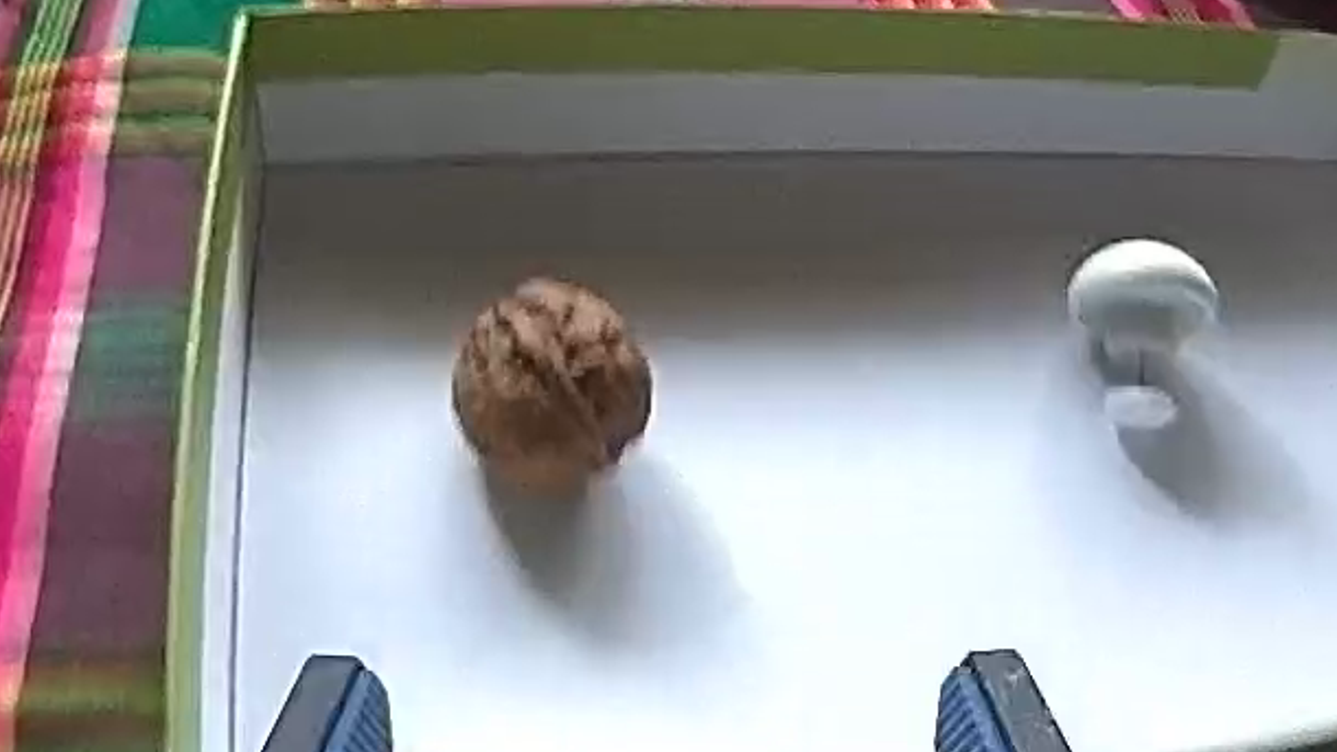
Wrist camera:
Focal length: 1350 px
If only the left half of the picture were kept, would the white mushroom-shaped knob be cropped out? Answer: yes
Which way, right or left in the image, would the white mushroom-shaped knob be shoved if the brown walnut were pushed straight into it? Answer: right
